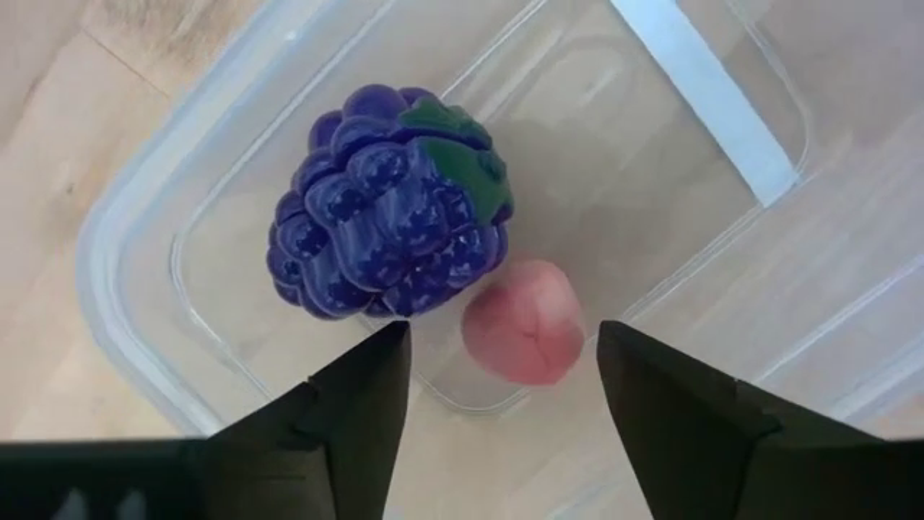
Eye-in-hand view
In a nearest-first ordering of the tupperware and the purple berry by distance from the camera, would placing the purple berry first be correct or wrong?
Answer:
correct
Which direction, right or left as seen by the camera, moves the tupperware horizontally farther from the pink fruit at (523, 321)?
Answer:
left
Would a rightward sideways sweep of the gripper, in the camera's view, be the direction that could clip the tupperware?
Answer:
no
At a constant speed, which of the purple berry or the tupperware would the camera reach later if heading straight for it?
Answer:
the tupperware
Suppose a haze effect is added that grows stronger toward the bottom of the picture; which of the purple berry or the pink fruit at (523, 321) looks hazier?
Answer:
the pink fruit
